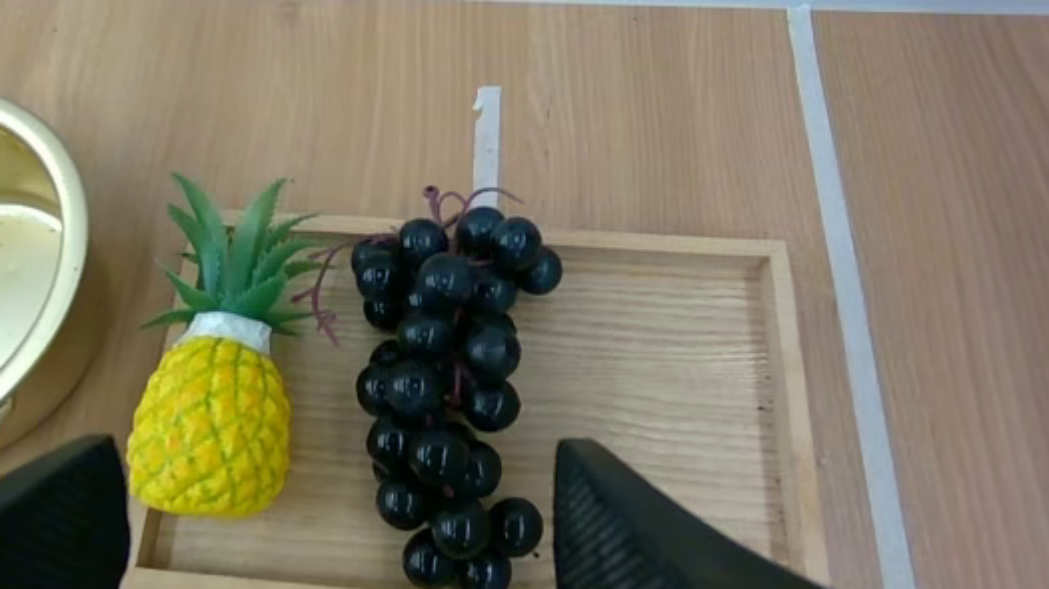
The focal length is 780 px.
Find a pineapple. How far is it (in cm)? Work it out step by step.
Pixel: (210, 420)
Opposite edges: (200, 514), (239, 225)
Span in pixels = √((239 - 200)² + (514 - 225)²) = 292 px
Actual span ≈ 10.9 cm
Distance from the camera = focal length · actual span / span in pixels = 780 · 10.9 / 292 = 29.1 cm
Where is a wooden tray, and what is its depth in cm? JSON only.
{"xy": [664, 356], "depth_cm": 32.9}
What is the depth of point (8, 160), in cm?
35.0
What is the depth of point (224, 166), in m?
0.388
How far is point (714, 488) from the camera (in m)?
0.306
